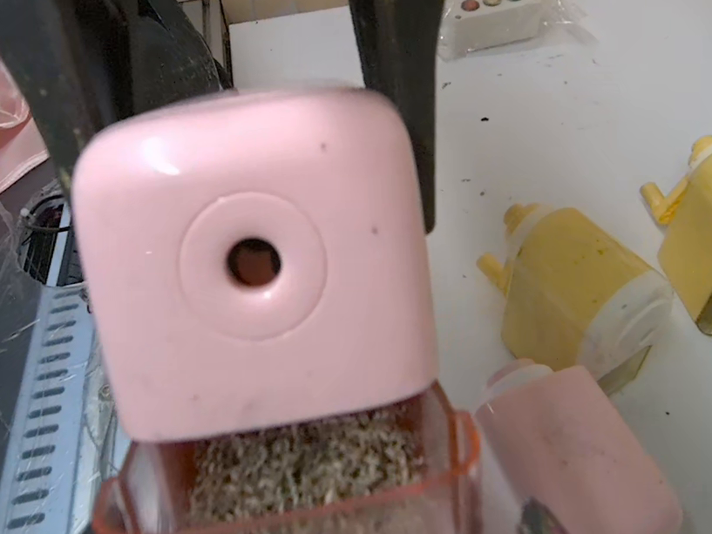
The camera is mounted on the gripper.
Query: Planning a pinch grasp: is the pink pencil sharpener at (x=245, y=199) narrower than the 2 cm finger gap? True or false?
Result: false
